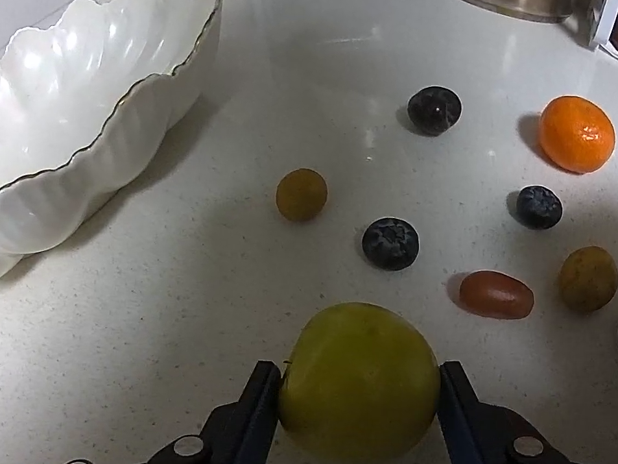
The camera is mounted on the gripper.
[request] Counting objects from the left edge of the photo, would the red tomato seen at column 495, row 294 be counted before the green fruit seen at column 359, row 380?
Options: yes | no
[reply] no
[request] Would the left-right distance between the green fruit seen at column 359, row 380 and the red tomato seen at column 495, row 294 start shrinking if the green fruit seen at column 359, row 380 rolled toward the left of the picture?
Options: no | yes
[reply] no
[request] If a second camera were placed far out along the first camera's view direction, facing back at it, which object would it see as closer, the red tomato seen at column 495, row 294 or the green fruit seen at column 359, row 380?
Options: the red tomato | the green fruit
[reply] the red tomato
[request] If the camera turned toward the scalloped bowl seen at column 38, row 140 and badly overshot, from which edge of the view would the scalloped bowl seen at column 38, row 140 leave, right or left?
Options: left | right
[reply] right
